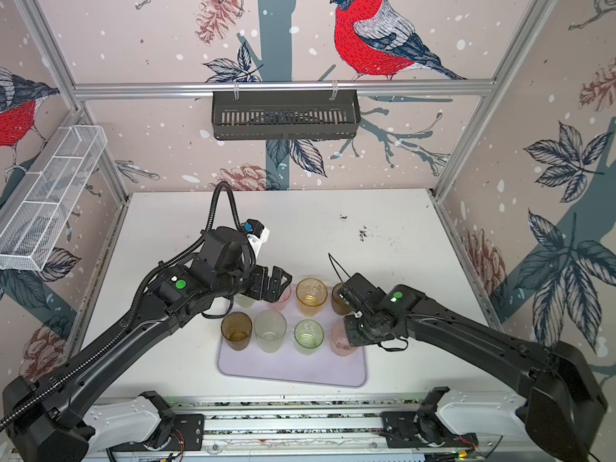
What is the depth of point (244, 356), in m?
0.85
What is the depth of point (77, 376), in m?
0.41
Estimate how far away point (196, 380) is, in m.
0.84
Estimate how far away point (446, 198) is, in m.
1.25
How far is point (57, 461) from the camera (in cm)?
39.6
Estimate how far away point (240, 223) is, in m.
0.63
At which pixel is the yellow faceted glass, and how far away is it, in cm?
(310, 295), 94.1 cm
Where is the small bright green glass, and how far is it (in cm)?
(309, 334), 87.4 cm
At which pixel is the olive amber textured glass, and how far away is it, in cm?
(237, 328), 85.4 cm
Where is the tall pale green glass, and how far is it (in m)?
(269, 325), 0.816 m
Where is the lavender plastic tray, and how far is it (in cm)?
(289, 341), 87.8 cm
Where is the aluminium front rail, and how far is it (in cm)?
(269, 416), 77.8 cm
